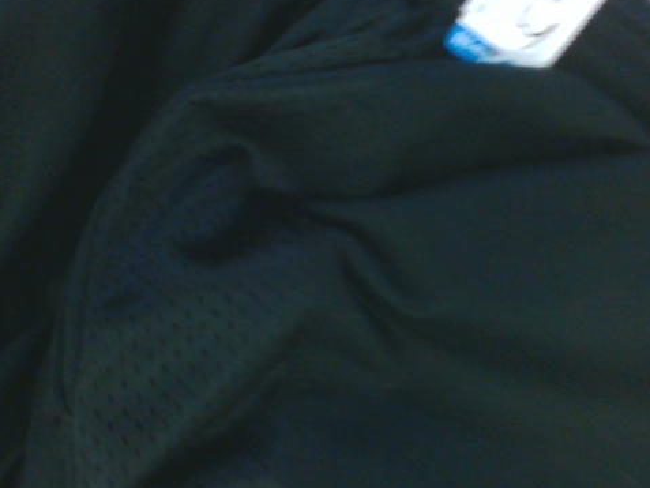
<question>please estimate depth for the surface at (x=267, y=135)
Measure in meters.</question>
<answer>0.282 meters</answer>
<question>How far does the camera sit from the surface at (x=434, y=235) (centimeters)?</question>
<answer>28.1 centimeters</answer>
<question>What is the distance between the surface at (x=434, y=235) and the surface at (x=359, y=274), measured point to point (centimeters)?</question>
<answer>2.9 centimeters</answer>
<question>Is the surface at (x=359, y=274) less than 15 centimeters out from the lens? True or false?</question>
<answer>false</answer>
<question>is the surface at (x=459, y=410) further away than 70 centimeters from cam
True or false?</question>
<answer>false</answer>
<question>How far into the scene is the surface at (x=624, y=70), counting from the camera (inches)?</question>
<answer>11.9 inches</answer>
